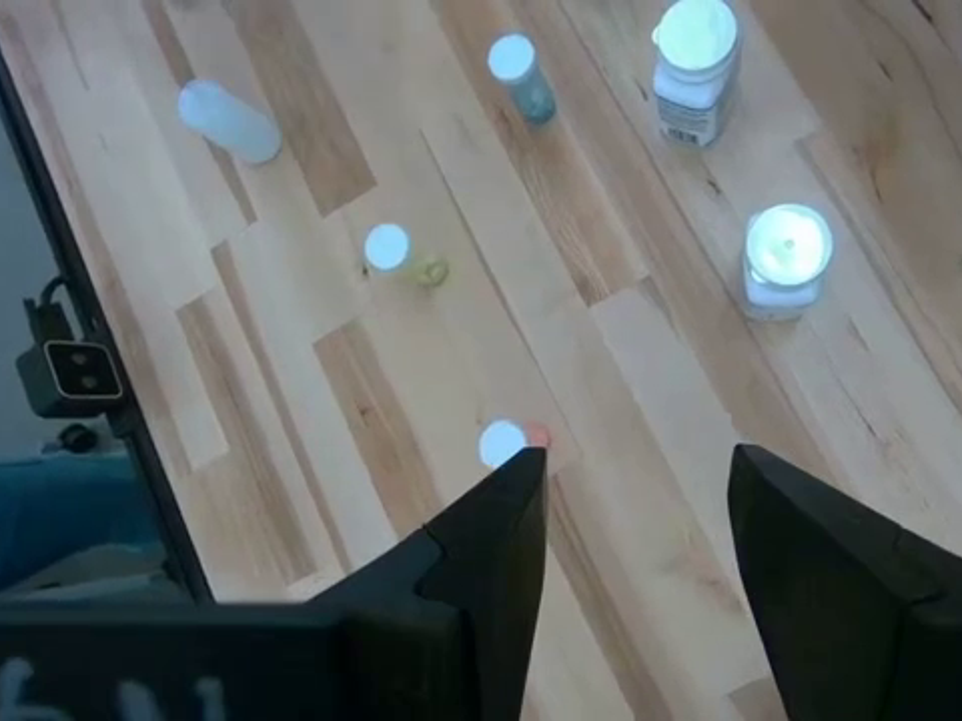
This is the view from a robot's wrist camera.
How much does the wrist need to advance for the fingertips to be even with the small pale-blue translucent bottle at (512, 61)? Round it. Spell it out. thirty centimetres
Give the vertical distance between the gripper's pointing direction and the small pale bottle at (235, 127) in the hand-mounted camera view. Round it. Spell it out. five centimetres up
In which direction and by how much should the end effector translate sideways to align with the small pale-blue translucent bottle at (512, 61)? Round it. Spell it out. five centimetres left
